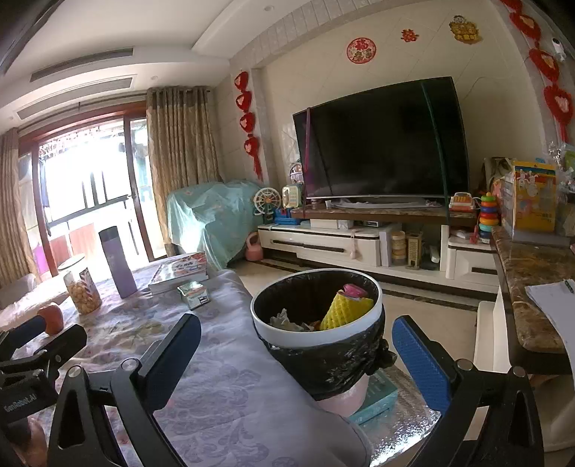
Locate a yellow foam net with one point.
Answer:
[344,310]

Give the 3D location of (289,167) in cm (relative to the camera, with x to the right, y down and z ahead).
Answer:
(2.0, -60.0, 204.5)

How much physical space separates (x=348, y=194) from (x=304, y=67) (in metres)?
1.198

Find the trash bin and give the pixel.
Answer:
[316, 329]

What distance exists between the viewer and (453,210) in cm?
92.8

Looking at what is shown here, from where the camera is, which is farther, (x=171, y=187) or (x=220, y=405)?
(x=171, y=187)

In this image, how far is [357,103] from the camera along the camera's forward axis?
123.2cm

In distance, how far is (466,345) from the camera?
61.6 centimetres

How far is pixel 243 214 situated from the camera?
1973mm

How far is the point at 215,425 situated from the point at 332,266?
1417mm

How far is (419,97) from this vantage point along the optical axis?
93.7 centimetres

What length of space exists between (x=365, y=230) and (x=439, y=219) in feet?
1.526

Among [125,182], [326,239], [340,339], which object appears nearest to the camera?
[340,339]

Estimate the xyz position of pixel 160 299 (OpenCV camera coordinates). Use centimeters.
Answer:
(-28.7, 14.3, 44.6)

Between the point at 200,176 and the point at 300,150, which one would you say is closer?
the point at 300,150

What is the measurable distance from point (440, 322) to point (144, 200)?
9.430ft

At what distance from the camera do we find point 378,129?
1.195 metres

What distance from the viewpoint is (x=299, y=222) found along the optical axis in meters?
1.742

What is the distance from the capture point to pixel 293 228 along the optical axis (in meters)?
1.704
